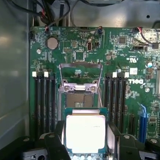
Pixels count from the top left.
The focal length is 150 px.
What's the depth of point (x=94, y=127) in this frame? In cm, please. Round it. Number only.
14
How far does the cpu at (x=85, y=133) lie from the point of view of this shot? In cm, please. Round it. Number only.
14
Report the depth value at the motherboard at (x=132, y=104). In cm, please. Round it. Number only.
26
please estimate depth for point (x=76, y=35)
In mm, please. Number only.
255
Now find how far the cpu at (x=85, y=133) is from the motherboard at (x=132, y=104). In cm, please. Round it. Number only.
15
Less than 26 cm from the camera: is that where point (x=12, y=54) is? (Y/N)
Y
